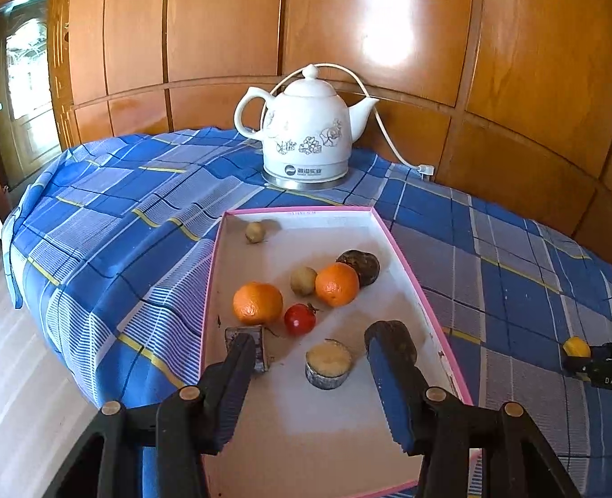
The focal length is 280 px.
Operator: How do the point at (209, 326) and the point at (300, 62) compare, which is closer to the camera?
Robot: the point at (209, 326)
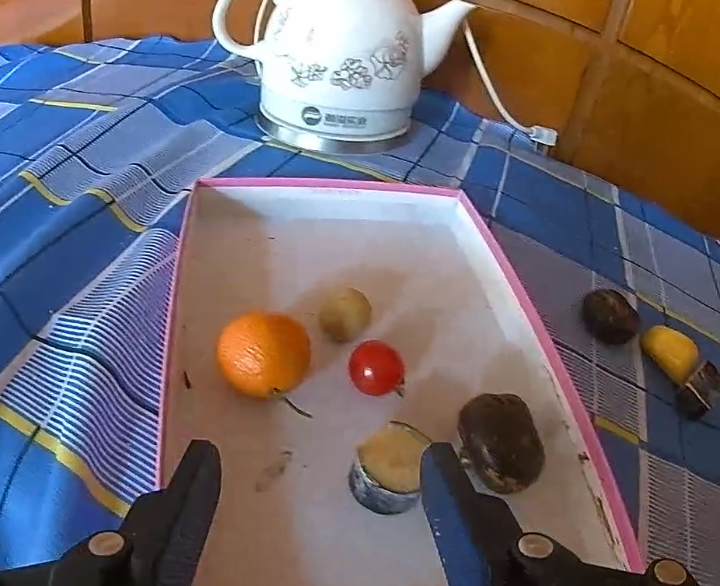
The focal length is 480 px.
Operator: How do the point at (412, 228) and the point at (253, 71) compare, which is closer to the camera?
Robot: the point at (412, 228)
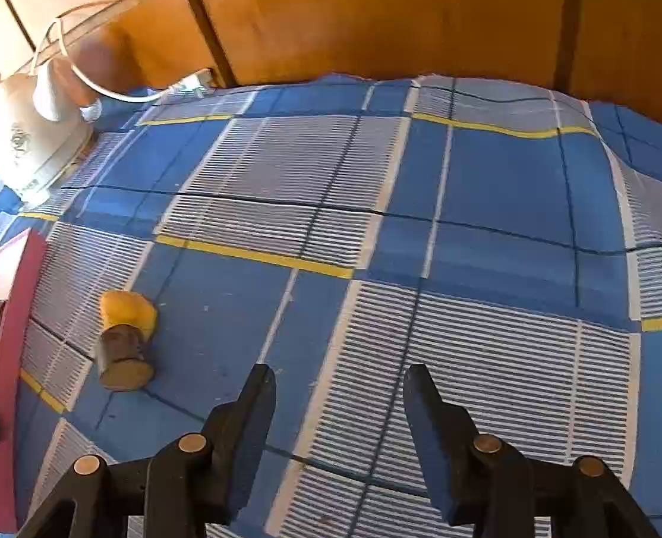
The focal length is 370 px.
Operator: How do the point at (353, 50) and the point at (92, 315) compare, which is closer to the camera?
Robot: the point at (92, 315)
